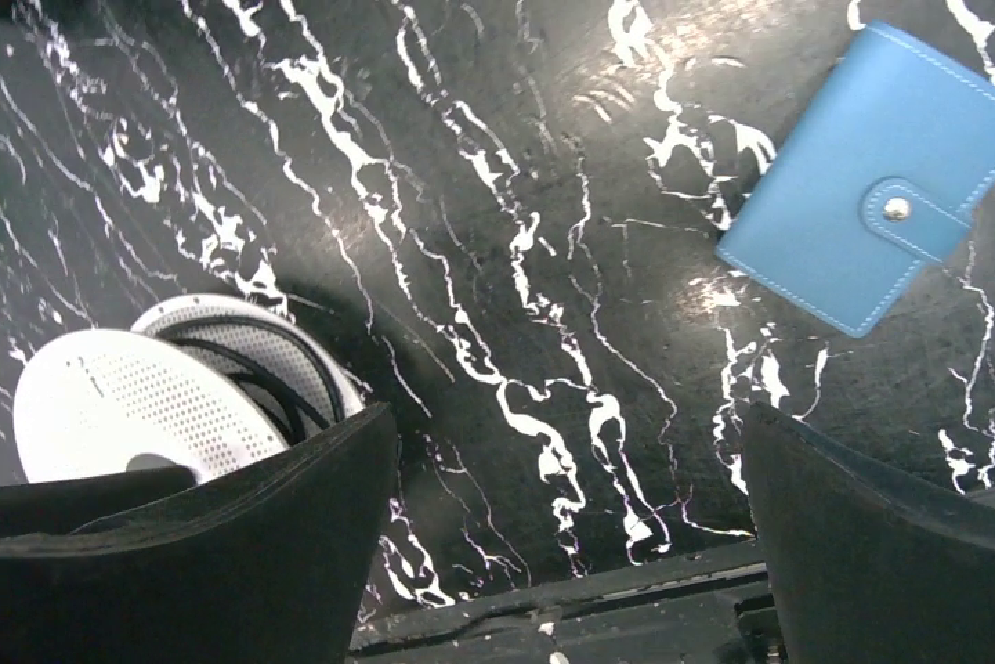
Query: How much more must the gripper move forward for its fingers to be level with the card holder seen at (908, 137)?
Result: 121 millimetres
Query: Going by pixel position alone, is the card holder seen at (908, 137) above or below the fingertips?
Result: above
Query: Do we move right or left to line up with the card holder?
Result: right
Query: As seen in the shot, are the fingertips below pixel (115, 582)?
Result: no
